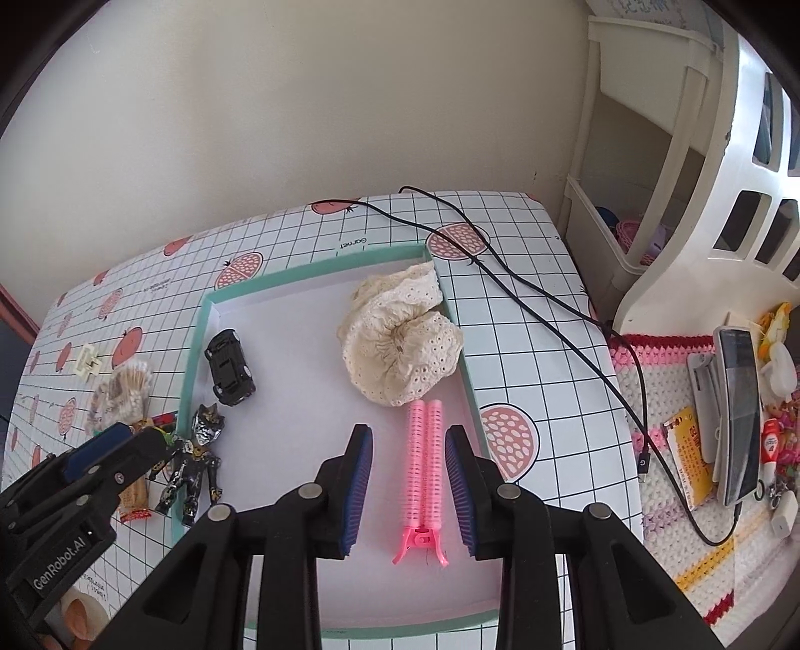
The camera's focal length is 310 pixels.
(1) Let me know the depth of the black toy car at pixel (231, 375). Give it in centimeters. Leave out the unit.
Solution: 21.3
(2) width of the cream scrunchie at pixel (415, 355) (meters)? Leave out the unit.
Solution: 0.076
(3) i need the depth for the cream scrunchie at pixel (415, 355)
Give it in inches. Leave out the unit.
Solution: 7.5
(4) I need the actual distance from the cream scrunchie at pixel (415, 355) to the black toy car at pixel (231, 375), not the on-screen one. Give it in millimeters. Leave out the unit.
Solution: 145
